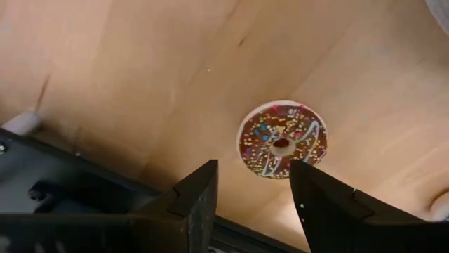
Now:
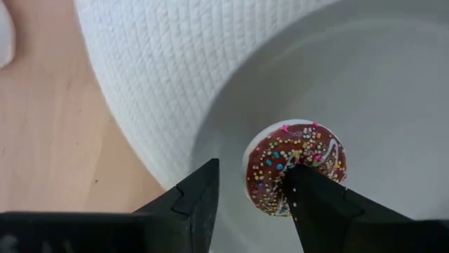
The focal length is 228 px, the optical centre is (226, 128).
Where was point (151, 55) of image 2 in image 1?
out of view
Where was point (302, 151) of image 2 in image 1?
moved
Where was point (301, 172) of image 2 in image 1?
on the gripper
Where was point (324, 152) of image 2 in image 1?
moved
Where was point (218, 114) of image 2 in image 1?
out of view
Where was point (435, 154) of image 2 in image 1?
out of view
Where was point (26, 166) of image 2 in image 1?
out of view
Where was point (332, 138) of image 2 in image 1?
moved
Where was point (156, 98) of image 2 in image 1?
out of view
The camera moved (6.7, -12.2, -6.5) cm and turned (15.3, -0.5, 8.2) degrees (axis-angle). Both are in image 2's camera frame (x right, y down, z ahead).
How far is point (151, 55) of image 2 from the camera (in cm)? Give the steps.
Match in image 1: out of view, so can't triangulate
Estimated depth ~ 11.9 cm
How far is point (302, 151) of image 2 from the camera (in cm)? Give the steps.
Match in image 1: it moved, so can't triangulate
Estimated depth ~ 9.3 cm
